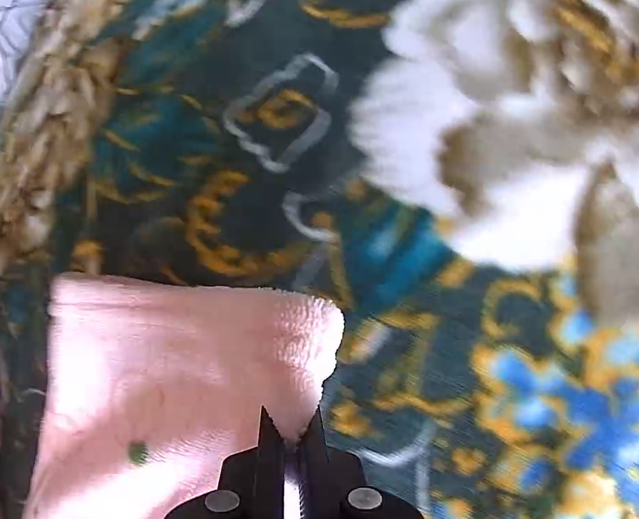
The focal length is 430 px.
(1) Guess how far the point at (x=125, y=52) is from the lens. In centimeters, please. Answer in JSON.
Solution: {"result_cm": 24.7}
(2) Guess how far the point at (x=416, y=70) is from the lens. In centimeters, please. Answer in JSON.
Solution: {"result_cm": 14.9}
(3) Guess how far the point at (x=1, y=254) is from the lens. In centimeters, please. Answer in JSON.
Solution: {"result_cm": 29.7}
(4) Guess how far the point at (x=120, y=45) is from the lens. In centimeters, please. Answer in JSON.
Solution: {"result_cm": 25.3}
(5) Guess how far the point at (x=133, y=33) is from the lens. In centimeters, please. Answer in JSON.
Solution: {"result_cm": 24.8}
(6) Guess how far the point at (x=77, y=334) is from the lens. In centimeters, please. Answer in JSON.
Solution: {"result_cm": 17.0}
